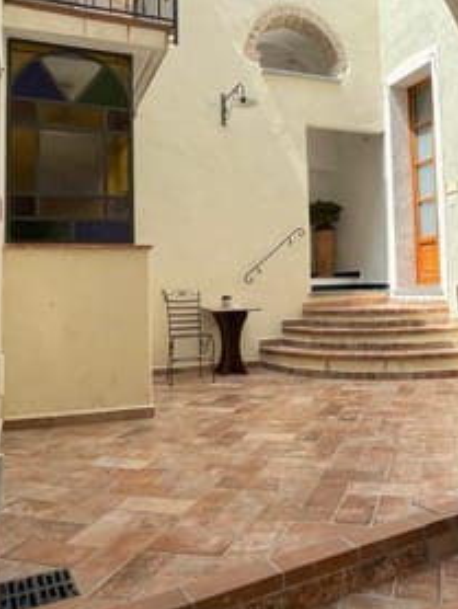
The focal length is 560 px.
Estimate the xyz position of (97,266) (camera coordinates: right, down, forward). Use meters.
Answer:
(-0.92, -0.32, 4.19)

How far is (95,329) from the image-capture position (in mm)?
4192

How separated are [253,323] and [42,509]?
4380 millimetres

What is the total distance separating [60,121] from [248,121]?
250 centimetres

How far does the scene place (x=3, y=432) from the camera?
13.2ft

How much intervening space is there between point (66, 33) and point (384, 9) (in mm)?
4912

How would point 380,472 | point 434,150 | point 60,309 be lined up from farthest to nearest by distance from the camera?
1. point 434,150
2. point 60,309
3. point 380,472

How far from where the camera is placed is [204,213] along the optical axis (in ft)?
21.6

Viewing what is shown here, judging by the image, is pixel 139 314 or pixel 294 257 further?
pixel 294 257

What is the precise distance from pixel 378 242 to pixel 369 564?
22.8 ft

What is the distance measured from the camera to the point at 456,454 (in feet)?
9.26

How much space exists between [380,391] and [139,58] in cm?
361

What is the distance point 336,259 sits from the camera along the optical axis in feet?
29.9

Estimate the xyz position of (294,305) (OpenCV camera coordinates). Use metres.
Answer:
(0.87, -0.04, 6.97)

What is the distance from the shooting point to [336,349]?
5845 millimetres

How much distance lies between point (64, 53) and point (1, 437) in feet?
10.4

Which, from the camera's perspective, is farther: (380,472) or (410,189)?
(410,189)

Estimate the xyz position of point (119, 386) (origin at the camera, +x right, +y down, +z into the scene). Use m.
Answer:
(-0.74, 0.55, 4.22)

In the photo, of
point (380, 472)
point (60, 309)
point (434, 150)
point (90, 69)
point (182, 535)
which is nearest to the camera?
point (182, 535)

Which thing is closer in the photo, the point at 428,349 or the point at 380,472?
the point at 380,472

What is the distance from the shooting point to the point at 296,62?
329 inches

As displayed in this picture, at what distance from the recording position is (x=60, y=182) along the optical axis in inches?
207

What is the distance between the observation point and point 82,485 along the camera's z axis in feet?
9.36
